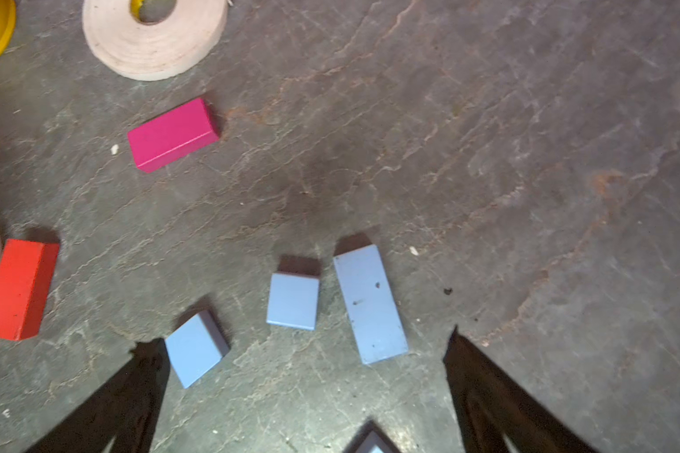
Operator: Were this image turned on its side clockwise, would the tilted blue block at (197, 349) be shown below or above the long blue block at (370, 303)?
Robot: Above
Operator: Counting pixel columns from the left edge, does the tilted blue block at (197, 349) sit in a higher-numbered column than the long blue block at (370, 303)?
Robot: No
